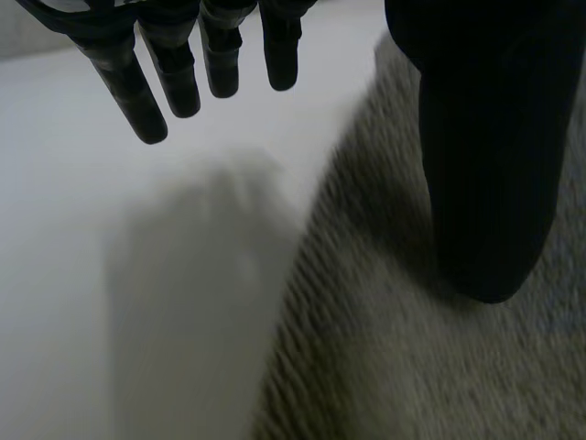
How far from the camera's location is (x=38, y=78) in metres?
0.424

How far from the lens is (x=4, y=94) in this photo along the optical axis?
384 millimetres

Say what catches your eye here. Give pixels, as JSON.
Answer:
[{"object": "towel", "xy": [413, 366]}]
